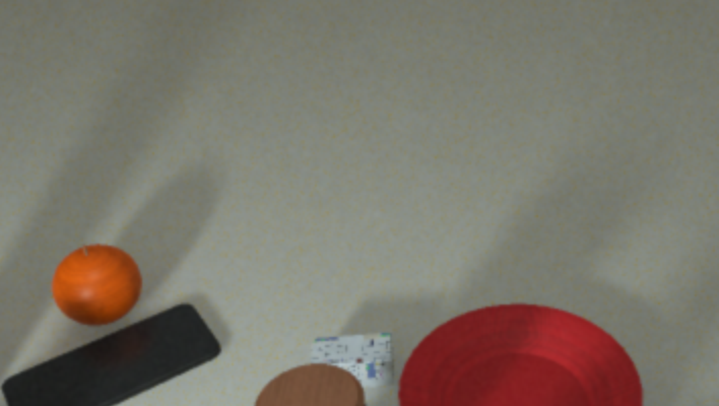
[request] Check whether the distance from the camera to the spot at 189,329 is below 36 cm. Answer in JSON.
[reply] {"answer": false}
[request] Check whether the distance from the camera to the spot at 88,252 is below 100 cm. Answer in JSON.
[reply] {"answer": true}
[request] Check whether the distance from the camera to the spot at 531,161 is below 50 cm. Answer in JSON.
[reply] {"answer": false}
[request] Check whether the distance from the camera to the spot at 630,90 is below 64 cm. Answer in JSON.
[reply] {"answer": false}
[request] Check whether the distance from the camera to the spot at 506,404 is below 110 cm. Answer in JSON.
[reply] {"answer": true}
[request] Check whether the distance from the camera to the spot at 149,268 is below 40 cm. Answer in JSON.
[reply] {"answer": false}
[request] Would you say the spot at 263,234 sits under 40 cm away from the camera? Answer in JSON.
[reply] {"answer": false}
